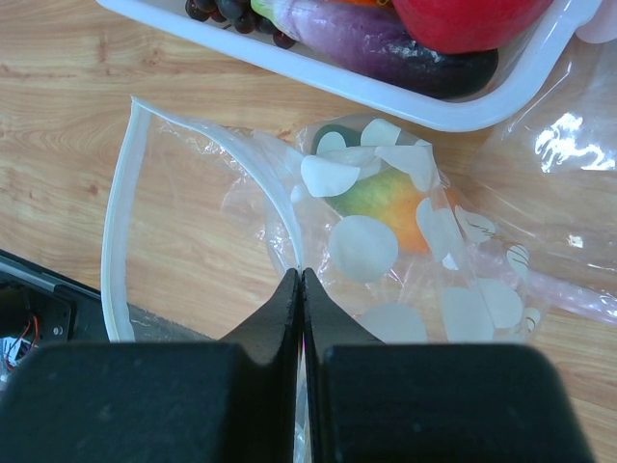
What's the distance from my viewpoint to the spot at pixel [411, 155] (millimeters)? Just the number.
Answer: 205
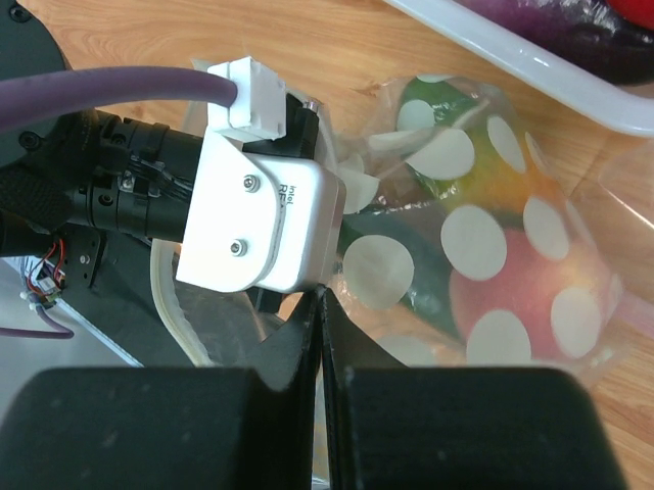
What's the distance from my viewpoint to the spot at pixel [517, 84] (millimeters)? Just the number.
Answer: 257
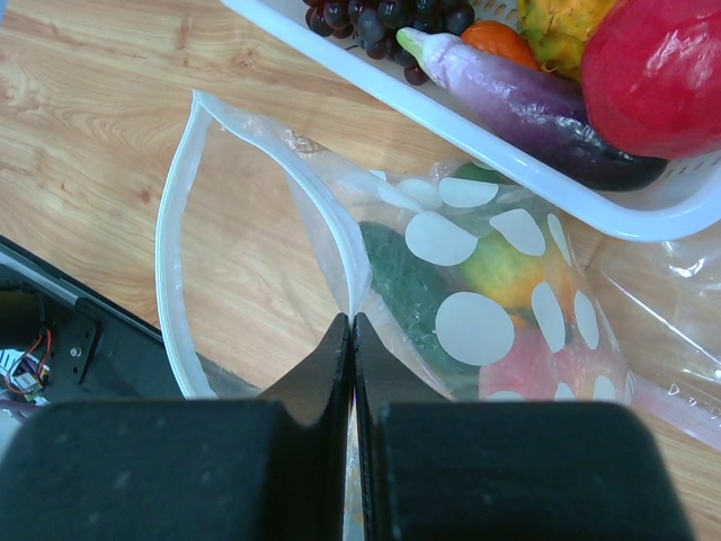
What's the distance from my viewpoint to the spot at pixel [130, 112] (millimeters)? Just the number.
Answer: 465
